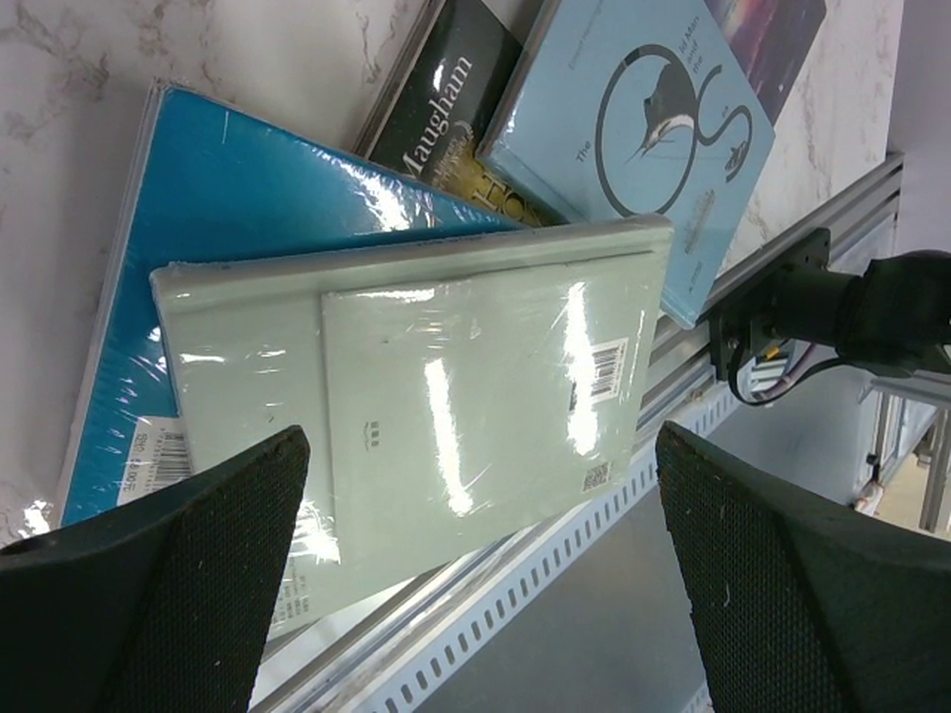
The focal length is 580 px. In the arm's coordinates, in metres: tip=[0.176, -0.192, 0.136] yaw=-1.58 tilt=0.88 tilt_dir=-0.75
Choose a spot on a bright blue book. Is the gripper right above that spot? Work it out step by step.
Bright blue book: at (629, 115)
Where the gripper would land: (350, 370)
Offset right in the picture ~ 0.176 m
Offset up in the picture ~ 0.100 m
Picture right, in the arm's axes = (cos(yaw), sin(yaw)) = (cos(-1.58), sin(-1.58)) = (-0.009, -1.000)
Picture up, in the arm's axes = (-sin(yaw), cos(yaw)) = (1.000, -0.009)
Move = offset right * picture right + offset up * picture up = 0.176 * (-0.009, -1.000) + 0.100 * (1.000, -0.009) = (0.098, -0.177) m
New position = tip + move = (0.176, -0.192) + (0.098, -0.177) = (0.274, -0.369) m
Length of the move = sqrt(0.098**2 + (-0.177)**2) = 0.202 m
Lined up (within 0.02 m)? 0.202 >= 0.02, so no
